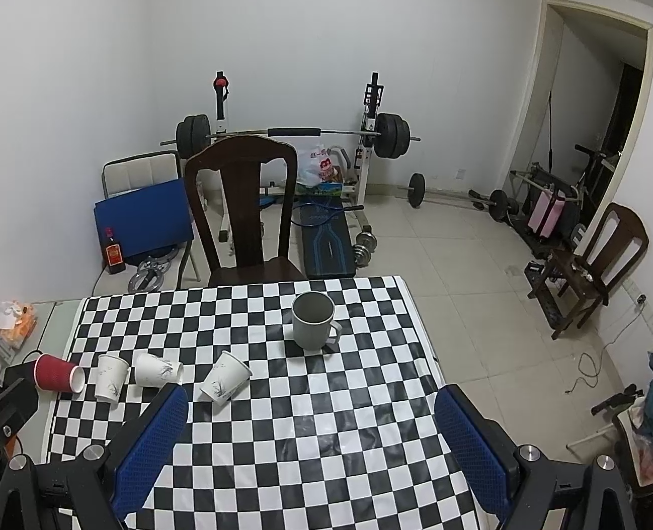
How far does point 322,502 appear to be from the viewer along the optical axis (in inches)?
15.80

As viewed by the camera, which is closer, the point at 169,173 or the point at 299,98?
the point at 169,173

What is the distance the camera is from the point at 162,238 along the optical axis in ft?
4.154

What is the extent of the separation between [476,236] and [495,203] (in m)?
0.543

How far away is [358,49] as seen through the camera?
1808mm

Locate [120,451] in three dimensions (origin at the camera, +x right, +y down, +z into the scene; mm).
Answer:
(-57, 51, 61)

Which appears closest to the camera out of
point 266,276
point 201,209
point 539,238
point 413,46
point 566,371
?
point 201,209

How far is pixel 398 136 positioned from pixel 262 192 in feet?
3.718

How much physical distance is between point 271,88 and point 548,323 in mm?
2539

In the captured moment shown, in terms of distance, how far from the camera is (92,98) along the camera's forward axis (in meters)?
0.924

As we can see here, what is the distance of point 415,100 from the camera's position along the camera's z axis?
2124mm

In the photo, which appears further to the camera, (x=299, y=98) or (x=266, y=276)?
(x=299, y=98)

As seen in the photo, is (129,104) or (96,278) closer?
(96,278)

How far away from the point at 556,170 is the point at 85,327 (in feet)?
12.388

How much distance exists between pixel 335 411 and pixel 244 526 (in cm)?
27.4

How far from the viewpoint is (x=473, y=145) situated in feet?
8.007

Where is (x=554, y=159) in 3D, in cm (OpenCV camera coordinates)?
(234.5, -115.5, 243.3)

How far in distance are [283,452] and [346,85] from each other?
224.7 cm

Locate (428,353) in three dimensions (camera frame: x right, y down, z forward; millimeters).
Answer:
(228, 192, 645)

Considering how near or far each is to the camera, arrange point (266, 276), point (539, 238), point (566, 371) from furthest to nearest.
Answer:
1. point (539, 238)
2. point (566, 371)
3. point (266, 276)

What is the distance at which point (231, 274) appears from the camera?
1.250m

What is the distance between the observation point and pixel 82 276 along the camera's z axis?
0.985 m

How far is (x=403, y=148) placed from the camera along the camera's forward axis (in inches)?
76.22
